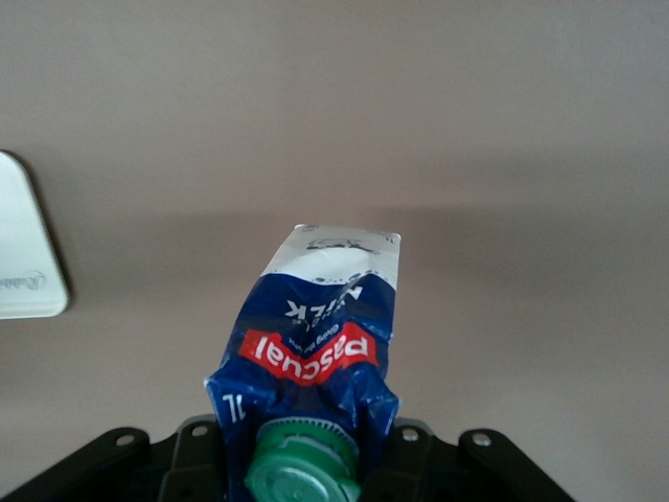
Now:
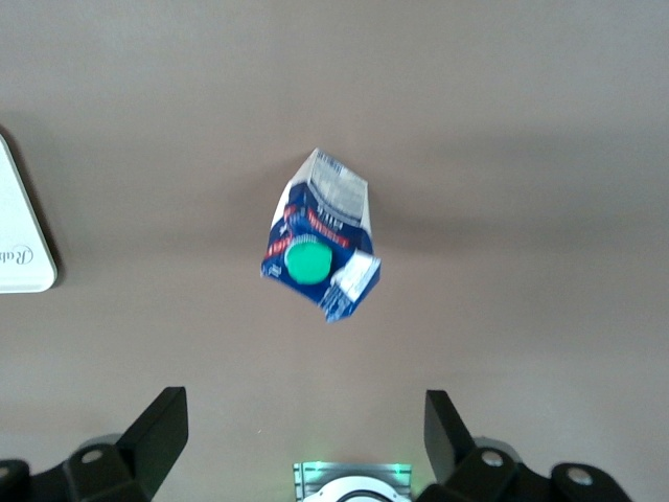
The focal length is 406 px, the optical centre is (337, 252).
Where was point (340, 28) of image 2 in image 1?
[344, 72]
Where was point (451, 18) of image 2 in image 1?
[444, 64]
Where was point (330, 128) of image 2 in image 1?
[335, 161]
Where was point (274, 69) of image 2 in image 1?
[283, 108]
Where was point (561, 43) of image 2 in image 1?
[544, 87]
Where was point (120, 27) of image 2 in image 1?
[142, 70]
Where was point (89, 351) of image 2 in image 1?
[95, 376]
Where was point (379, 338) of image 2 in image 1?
hidden
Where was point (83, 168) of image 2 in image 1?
[99, 198]
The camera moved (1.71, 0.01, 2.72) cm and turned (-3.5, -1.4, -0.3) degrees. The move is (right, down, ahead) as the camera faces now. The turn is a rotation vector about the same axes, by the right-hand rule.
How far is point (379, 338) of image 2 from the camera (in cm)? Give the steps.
Same point in image 1: hidden, so can't triangulate
Depth by eye ≈ 55.1 cm
